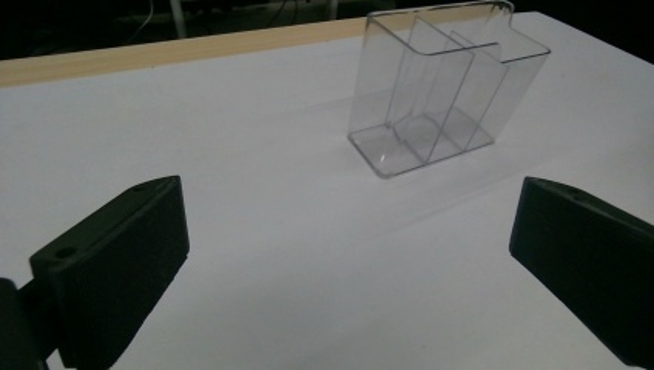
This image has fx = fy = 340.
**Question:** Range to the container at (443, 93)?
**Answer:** Maybe 0.215 meters.

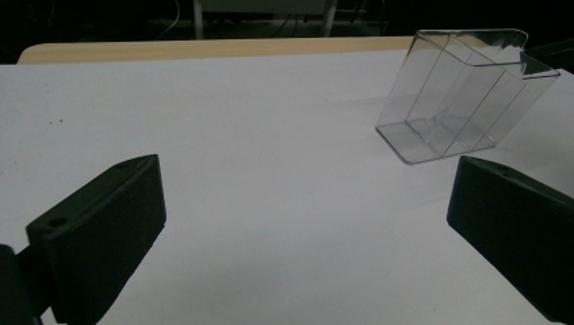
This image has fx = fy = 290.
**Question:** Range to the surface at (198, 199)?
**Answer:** Maybe 0.217 meters.

